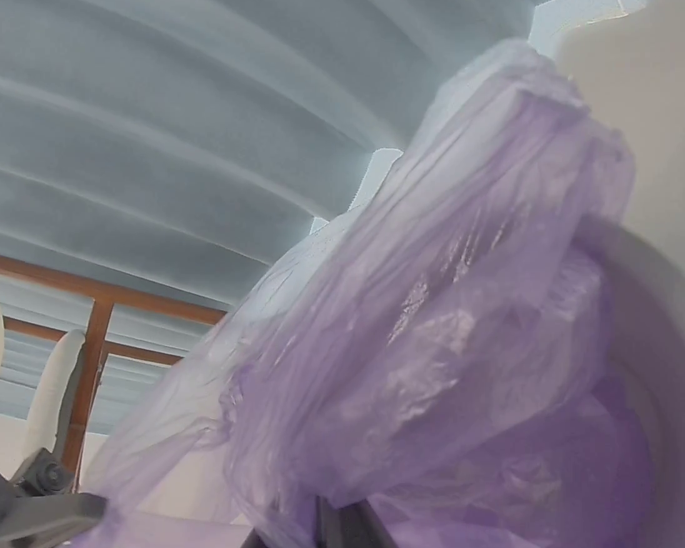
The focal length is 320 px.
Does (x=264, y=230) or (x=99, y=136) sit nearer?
(x=99, y=136)

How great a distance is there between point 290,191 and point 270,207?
0.111 metres

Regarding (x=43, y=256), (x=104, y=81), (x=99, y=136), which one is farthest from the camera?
(x=43, y=256)

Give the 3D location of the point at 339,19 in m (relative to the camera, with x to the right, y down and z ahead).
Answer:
(0.000, -0.358, 0.398)

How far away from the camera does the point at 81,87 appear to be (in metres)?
0.365

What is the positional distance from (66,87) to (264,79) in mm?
308

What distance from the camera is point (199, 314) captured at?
51.0 centimetres

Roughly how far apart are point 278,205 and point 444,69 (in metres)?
0.406

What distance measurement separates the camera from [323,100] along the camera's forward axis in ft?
1.608

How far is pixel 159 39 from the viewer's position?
396mm

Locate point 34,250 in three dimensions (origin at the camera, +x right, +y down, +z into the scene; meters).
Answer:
(-0.726, -0.077, 0.579)

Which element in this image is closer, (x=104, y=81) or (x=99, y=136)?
(x=104, y=81)

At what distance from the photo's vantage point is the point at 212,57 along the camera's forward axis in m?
0.440

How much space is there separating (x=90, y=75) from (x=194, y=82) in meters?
0.162

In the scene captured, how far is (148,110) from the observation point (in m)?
0.427

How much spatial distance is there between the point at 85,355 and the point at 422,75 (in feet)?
2.215

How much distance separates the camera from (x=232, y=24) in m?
0.355

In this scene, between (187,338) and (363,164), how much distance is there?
726mm

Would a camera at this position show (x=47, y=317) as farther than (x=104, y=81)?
Yes

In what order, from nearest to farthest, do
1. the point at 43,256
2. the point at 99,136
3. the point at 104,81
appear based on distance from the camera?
the point at 104,81, the point at 99,136, the point at 43,256

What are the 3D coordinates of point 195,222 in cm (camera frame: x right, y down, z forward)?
(-29.5, -10.8, 61.8)

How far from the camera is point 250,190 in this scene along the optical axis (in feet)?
2.093

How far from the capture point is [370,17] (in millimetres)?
415
